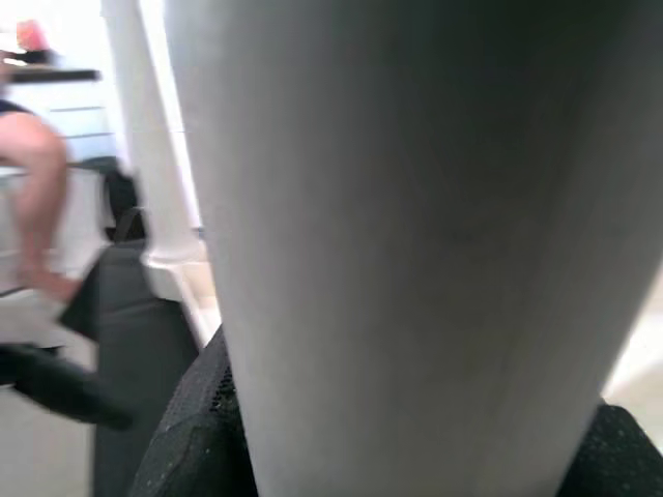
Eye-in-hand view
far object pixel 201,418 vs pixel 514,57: pixel 201,418
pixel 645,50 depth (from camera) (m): 0.034
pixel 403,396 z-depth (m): 0.051
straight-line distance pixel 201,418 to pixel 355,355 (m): 0.028
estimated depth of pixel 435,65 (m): 0.035
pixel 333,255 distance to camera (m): 0.044
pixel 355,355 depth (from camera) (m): 0.049
